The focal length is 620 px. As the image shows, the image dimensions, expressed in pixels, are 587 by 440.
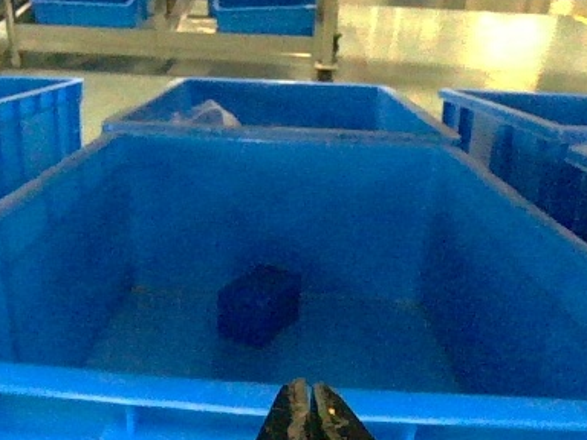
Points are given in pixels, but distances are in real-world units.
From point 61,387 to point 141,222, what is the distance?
42.4 centimetres

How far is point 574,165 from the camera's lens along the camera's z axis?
58.7cm

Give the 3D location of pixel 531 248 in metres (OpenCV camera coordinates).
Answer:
(0.135, 0.017, 0.361)

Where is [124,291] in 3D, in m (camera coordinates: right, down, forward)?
(-0.160, 0.068, 0.570)

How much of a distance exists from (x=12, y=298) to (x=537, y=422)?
27.6 cm

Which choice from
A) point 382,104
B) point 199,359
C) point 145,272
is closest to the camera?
point 199,359

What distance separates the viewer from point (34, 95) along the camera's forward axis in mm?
821

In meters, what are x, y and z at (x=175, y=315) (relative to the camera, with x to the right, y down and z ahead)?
(-0.109, 0.089, 0.557)

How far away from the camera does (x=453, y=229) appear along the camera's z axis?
51.1cm

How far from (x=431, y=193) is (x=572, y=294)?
0.858 ft

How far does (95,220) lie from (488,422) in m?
0.381

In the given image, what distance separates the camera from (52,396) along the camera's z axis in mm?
177

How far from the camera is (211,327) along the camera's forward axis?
1.775 feet

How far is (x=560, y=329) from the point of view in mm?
318

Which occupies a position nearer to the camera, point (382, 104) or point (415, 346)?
point (415, 346)

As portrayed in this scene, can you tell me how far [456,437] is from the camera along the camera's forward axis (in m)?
0.180

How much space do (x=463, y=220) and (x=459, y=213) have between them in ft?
0.040

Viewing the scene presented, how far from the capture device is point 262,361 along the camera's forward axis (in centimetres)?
49.8

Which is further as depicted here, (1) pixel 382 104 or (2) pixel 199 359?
(1) pixel 382 104

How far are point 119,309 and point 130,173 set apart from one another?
4.97 inches

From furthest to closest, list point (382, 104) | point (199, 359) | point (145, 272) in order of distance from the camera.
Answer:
point (382, 104) → point (145, 272) → point (199, 359)

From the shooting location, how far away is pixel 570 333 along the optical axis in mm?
306
